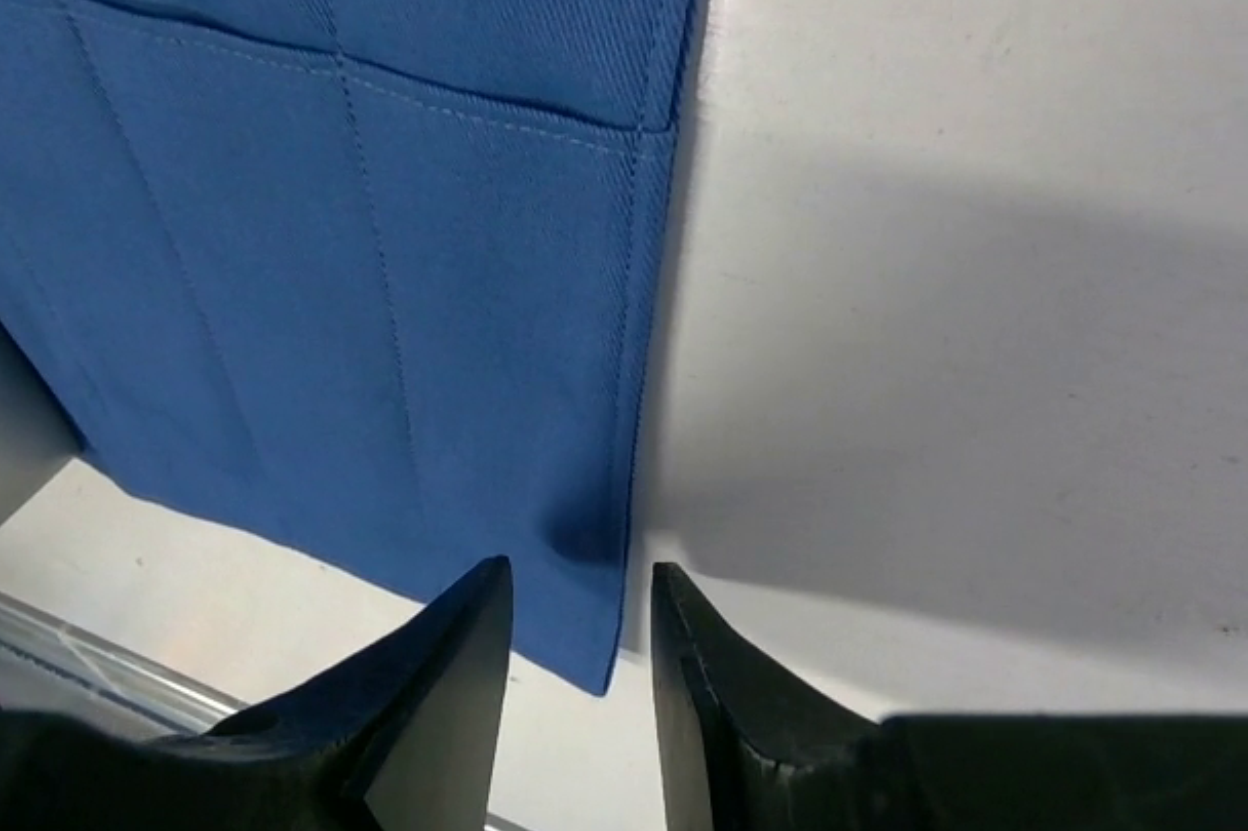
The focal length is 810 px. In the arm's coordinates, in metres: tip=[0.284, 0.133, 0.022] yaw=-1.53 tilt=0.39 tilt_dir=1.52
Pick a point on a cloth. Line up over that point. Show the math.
Cloth: pixel (315, 245)
Where the gripper would land: (595, 544)
Error right in the image: about -0.047 m
Error up in the image: about 0.054 m
Image right, in the arm's axes = (cos(yaw), sin(yaw)) = (cos(-1.53), sin(-1.53)) = (0.041, -0.999)
Image up, in the arm's axes = (-sin(yaw), cos(yaw)) = (0.999, 0.041)
Move = error right * image right + error up * image up = -0.047 * (0.041, -0.999) + 0.054 * (0.999, 0.041) = (0.052, 0.049) m
Target = tip + move = (0.284, 0.133) + (0.052, 0.049) = (0.336, 0.182) m
Length of the move = sqrt(0.052^2 + 0.049^2) = 0.071 m
Lined up already (within 0.02 m)? 0.071 >= 0.02, so no
